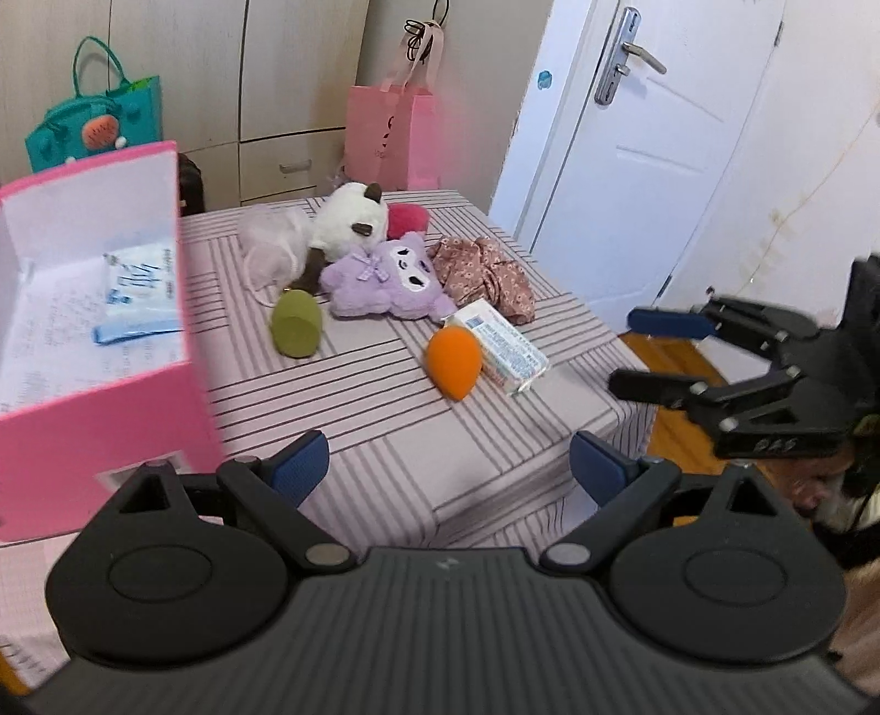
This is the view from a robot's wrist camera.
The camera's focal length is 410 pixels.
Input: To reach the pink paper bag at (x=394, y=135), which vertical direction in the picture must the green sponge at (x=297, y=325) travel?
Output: up
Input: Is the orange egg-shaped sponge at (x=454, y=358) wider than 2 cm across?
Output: yes
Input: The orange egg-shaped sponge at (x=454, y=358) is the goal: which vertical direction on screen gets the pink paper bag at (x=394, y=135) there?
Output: down
